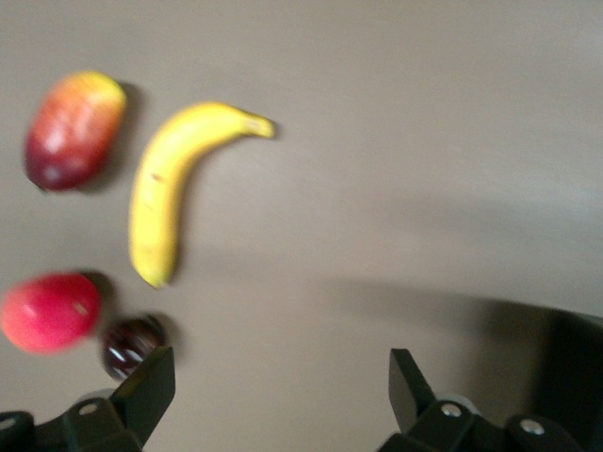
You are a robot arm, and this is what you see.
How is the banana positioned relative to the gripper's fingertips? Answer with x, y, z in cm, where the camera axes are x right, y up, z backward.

(-7.8, 15.0, -14.9)

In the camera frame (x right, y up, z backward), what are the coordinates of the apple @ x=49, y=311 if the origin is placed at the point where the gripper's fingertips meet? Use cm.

(-21.6, -1.0, -15.6)

